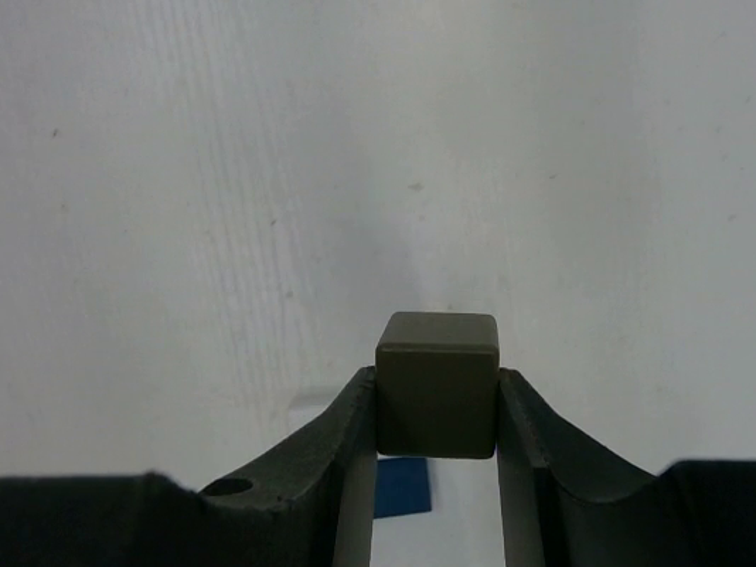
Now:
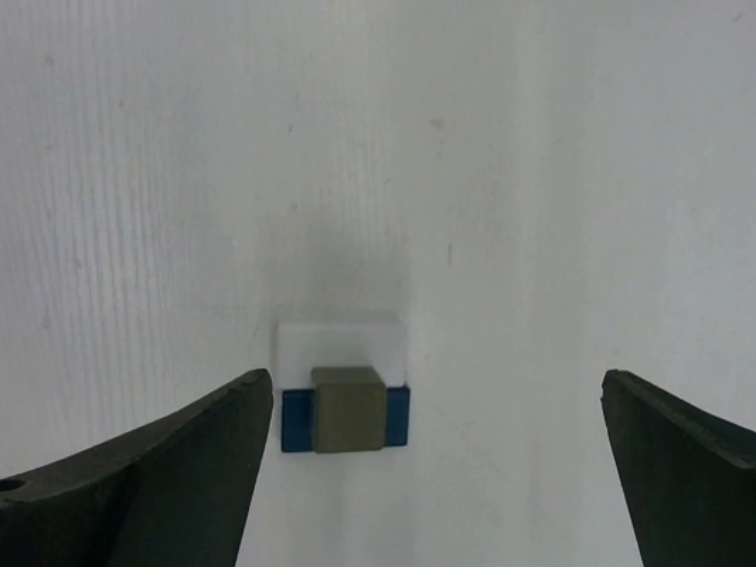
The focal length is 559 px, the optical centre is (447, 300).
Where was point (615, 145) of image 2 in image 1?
[620, 168]
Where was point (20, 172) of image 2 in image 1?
[59, 305]
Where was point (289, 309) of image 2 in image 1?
[301, 390]
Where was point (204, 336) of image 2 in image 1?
[229, 424]
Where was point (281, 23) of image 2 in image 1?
[249, 127]
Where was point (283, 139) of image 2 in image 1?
[269, 234]
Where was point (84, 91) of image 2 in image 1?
[96, 227]
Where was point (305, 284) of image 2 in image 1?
[311, 365]
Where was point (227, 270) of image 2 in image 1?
[239, 362]
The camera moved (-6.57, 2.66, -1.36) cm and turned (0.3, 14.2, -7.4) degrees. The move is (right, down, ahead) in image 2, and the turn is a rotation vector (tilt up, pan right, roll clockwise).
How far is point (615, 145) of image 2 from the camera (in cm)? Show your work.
Match in image 1: (620, 168)
Lens distortion: small
Without the rotation = (620, 168) rotated by (-0.3, -14.2, 7.4) degrees = (491, 191)
Disparity in x = 491 − 615 = -124 px
Pixels from centre = 491 − 447 = 44 px
Depth = (focal length × move right − pixels from centre × move ahead) / disparity = (559 × (-6.57) − 44 × (-1.36)) / (-124) = (-3672.63 − (-59.84)) / (-124) = -3612.79 / (-124) = 29.1 cm
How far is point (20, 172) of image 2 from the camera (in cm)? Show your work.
Match in image 1: (59, 305)
Lens distortion: small
Without the rotation = (59, 305) rotated by (-0.3, -14.2, 7.4) degrees = (-191, 237)
Disparity in x = -191 − 20 = -211 px
Pixels from centre = -191 − 447 = -638 px
Depth = (focal length × move right − pixels from centre × move ahead) / disparity = (559 × (-6.57) − (-638) × (-1.36)) / (-211) = (-3672.63 − 867.68) / (-211) = -4540.31 / (-211) = 21.5 cm
